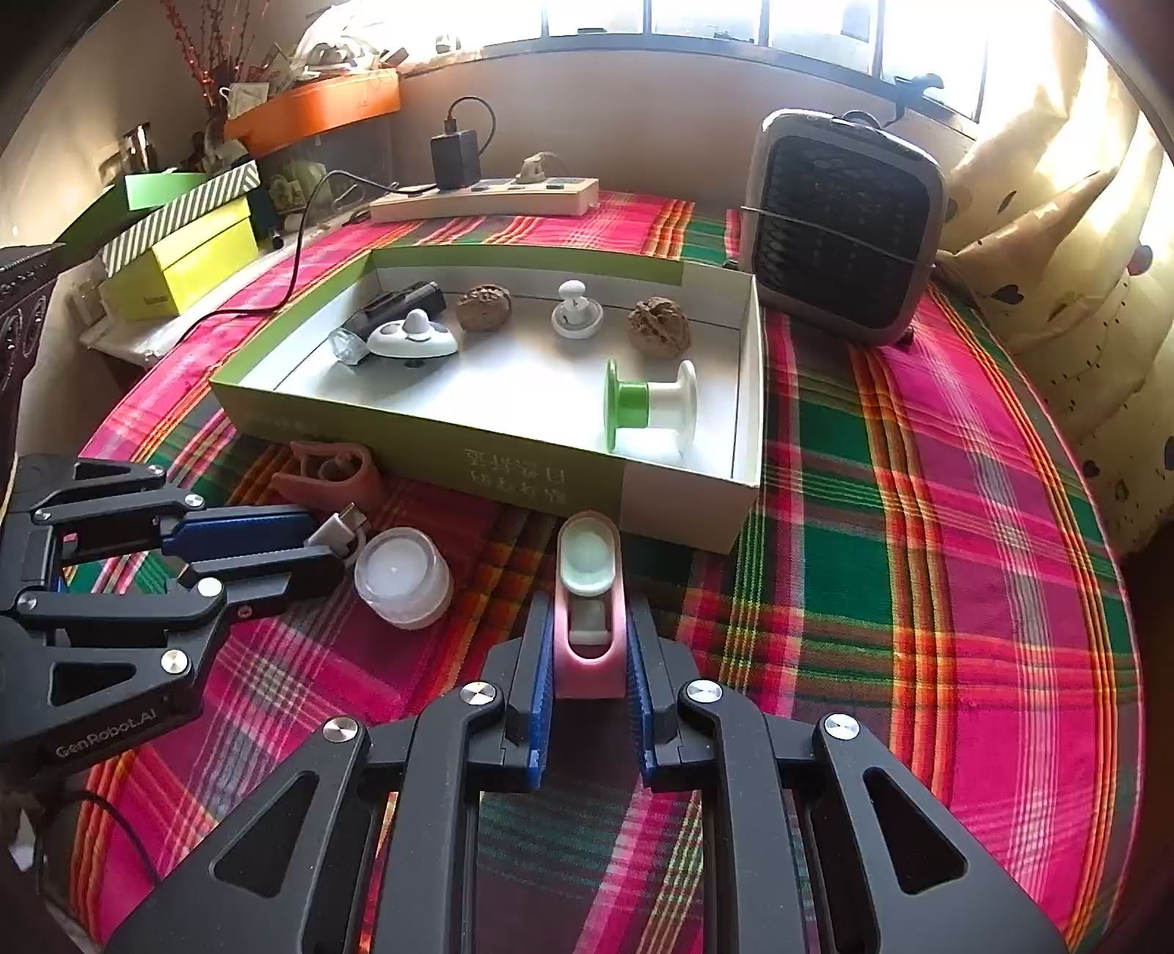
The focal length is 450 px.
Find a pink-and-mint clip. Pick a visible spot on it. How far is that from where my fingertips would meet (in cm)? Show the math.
Where the fingertips would meet: at (587, 616), depth ≈ 12.9 cm
Pink-and-mint clip: at (588, 574), depth ≈ 11.4 cm
Ahead = object depth − fingertip depth = 11.4 − 12.9 = -1.5 cm
Right of the fingertips ≈ 0.0 cm
Down from the fingertips ≈ -1.5 cm
Total distance = √(ahead² + right² + down²) = √((-1.5)² + 0.0² + (-1.5)²) = 2.1 cm
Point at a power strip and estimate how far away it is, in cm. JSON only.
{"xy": [564, 194], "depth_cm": 36.0}
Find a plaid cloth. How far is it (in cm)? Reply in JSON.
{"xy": [919, 574], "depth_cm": 13.4}
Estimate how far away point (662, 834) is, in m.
0.091
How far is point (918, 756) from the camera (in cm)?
9.3
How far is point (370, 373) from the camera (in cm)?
20.8
